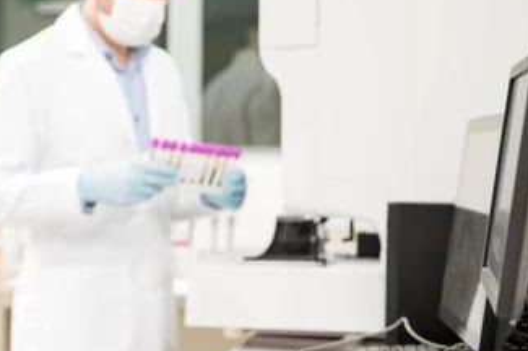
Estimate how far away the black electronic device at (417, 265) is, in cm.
205.9
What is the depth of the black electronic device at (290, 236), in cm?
222.7
